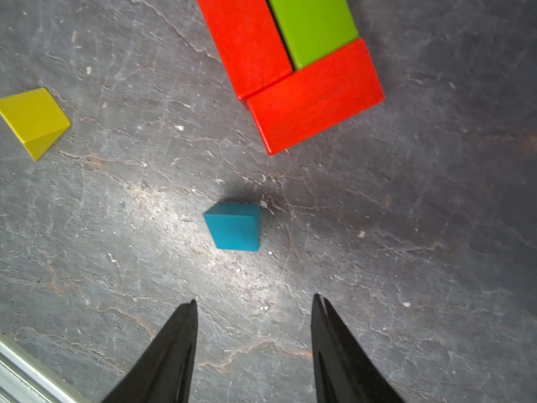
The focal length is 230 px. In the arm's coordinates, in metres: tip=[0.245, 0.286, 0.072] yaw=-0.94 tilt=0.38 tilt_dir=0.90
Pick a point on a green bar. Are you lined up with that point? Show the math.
Green bar: pixel (313, 27)
Going straight down, the gripper lands at: (257, 263)
Error right in the image ≈ 0.026 m
Error up in the image ≈ 0.121 m
Image right, in the arm's axes = (cos(yaw), sin(yaw)) = (cos(-0.94), sin(-0.94)) = (0.590, -0.808)
Image up, in the arm's axes = (-sin(yaw), cos(yaw)) = (0.808, 0.590)
Move = error right × image right + error up × image up = 0.026 × (0.590, -0.808) + 0.121 × (0.808, 0.590) = (0.113, 0.050) m
Target = tip + move = (0.245, 0.286) + (0.113, 0.050) = (0.358, 0.336) m
Distance to move = √(0.113² + 0.050²) = 0.124 m
Lined up (within 0.02 m)? 0.124 ≥ 0.02, so no
